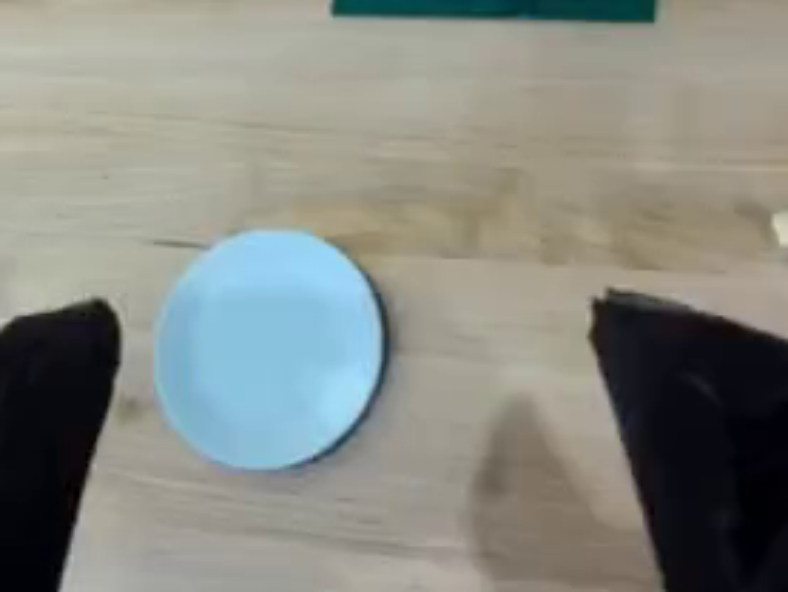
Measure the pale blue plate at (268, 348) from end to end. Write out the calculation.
True size ~ 11.2 cm
Opposite edges: (270, 231), (270, 468)
Apparent size = 468 - 231 = 237 px
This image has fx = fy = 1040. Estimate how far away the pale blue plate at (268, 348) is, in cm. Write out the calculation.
Depth = focal length * true size / apparent size = 1040 * 11.2 / 237 = 49.1 cm
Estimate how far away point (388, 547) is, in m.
0.46
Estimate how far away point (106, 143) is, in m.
0.55
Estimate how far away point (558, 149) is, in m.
0.49
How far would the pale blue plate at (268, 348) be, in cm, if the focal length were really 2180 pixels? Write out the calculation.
Depth = focal length * true size / apparent size = 2180 * 11.2 / 237 = 103.0 cm
